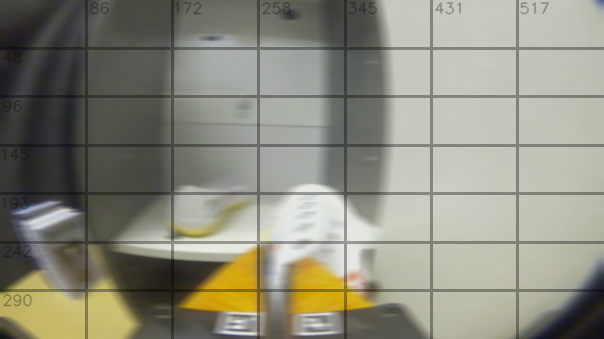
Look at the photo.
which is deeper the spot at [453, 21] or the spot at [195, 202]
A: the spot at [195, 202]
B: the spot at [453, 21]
A
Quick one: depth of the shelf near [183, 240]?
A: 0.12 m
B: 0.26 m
B
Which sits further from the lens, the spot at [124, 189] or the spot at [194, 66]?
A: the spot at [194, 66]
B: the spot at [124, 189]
A
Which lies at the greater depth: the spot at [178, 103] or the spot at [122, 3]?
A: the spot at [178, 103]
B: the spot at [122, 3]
A
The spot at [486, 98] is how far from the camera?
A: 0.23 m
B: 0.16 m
B
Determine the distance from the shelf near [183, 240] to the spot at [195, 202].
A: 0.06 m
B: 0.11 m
A
